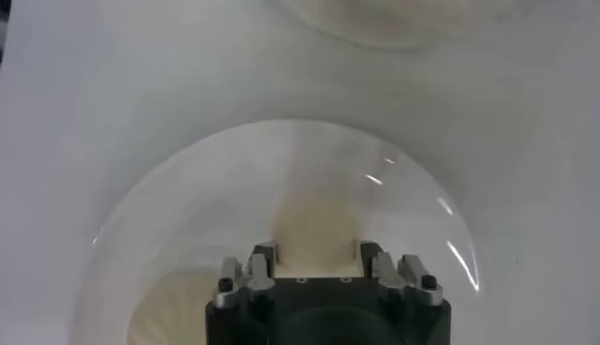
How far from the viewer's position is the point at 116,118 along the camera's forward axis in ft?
0.749

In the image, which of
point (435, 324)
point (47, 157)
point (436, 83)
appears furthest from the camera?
point (436, 83)

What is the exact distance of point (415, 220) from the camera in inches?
10.02

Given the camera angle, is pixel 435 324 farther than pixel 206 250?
No

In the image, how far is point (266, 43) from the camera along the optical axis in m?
0.239

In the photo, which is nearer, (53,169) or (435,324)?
(435,324)

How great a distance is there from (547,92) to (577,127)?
4.3cm

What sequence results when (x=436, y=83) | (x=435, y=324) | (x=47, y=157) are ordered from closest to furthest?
1. (x=435, y=324)
2. (x=47, y=157)
3. (x=436, y=83)

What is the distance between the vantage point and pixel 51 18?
0.220m

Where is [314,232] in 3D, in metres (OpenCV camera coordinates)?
(0.010, 0.045, 0.260)

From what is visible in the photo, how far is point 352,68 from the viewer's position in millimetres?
249

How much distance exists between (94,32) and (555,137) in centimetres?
39.1

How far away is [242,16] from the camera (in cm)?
23.6

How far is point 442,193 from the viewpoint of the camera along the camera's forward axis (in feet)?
0.836

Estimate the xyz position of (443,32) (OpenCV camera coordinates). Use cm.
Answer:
(11.9, -12.2, 25.7)

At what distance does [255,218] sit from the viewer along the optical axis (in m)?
0.238

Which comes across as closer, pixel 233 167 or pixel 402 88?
pixel 233 167

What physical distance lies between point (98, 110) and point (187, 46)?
3.17 inches

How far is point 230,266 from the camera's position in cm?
17.2

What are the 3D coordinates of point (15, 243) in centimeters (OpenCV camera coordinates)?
(-21.0, 4.8, 22.4)

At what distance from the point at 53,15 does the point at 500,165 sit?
37.2cm

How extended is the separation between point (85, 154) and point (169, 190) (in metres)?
0.071

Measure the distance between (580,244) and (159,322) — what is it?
14.70 inches
